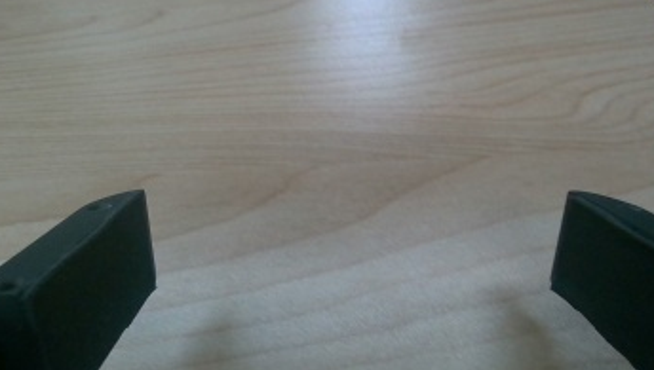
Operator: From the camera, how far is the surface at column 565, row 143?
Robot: Around 135 mm.
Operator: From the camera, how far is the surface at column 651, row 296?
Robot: Around 68 mm.
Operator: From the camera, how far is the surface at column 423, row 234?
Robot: Around 120 mm.
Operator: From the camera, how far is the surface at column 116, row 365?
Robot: Around 104 mm.
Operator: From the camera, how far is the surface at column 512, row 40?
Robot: Around 165 mm.
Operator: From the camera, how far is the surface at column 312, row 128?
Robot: Around 145 mm.
